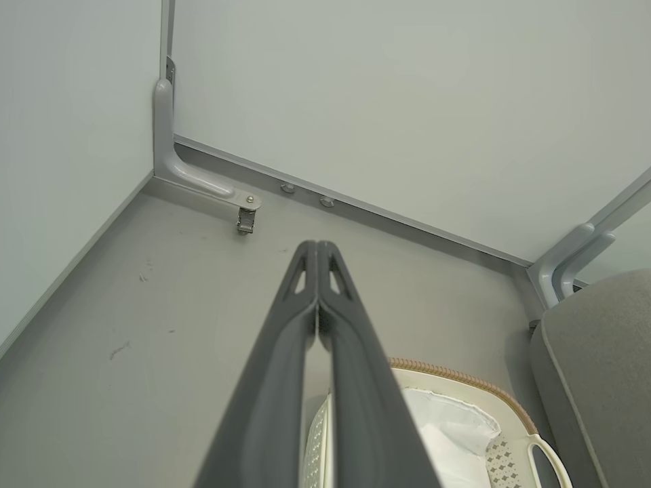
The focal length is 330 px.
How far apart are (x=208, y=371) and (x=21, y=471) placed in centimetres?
20.8

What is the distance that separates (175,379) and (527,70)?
27.20 inches

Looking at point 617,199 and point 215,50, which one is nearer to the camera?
point 215,50

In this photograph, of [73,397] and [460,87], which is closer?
[73,397]

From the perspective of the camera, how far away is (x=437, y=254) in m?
0.80

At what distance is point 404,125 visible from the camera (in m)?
0.59

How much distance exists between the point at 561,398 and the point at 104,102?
2.488ft

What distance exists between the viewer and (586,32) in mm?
482

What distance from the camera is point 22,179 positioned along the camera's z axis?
255 millimetres

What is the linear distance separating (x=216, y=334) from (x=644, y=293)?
0.63 m

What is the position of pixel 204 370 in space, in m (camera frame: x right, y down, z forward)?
(-0.161, 0.169, 0.436)

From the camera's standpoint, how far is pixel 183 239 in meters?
0.55

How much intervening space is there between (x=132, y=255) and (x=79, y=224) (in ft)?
0.46

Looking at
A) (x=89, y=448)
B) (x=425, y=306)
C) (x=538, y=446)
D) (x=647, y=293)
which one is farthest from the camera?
(x=425, y=306)

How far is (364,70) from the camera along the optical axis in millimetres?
531

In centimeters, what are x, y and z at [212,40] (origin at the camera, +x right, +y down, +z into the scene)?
(-17.8, -32.4, 50.1)

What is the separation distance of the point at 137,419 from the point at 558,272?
2.899 feet

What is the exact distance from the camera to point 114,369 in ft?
1.29

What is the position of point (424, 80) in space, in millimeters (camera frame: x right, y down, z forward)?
(162, -269, 540)

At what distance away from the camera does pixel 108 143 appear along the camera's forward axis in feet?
1.20

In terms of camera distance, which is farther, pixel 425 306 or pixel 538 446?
pixel 425 306

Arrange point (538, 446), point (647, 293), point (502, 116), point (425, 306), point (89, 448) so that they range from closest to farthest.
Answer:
point (89, 448), point (538, 446), point (647, 293), point (502, 116), point (425, 306)

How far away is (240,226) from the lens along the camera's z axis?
571 millimetres
